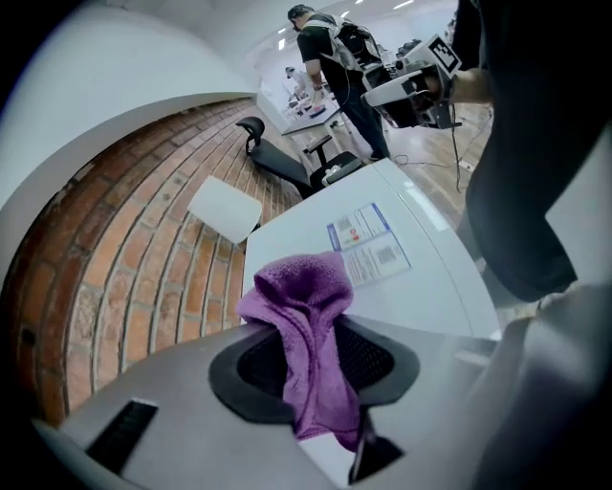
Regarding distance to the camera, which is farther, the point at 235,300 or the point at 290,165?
the point at 290,165

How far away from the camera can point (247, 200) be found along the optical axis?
1.302 feet

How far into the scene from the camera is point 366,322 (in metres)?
0.088

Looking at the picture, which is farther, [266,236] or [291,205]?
[291,205]

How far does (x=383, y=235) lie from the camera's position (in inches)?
5.51

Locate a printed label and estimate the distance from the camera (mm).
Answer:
[368, 243], 146 mm

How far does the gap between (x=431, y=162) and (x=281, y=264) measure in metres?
1.841

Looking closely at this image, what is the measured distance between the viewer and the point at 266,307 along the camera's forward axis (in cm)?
8.6

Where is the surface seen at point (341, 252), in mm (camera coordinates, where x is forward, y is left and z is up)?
(159, -38, -9)

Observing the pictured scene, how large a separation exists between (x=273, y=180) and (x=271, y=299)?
3.471ft

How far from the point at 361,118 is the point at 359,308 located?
1.565m

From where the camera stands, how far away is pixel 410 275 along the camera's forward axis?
0.366ft

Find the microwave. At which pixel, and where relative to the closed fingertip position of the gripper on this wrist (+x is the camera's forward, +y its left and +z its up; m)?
(421, 286), offset (-0.007, -0.090, 0.017)

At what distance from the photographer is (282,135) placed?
1.597 meters

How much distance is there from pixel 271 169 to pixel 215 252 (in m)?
0.566

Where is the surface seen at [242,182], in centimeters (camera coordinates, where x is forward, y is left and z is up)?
(67.1, 33.5, 31.9)

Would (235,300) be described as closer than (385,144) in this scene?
Yes

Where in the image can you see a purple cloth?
(307, 315)

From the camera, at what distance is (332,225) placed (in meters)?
0.183

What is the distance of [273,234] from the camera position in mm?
242
